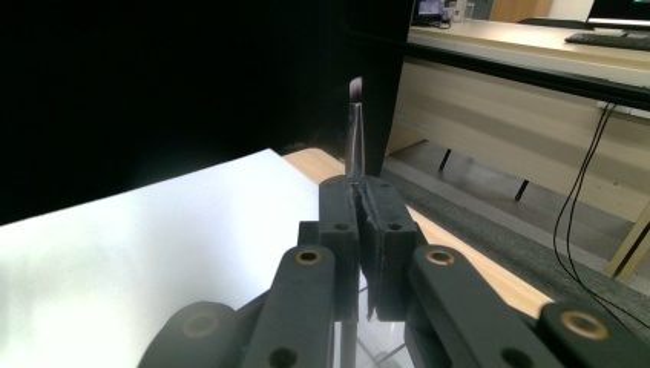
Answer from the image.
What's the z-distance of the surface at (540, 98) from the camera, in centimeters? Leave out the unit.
119.0
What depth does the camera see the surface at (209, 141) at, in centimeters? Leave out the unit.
122.5
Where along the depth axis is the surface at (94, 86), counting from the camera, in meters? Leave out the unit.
0.935
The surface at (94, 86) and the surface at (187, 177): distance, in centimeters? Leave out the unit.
63.9
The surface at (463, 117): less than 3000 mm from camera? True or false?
True
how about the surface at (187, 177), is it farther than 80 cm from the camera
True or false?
False
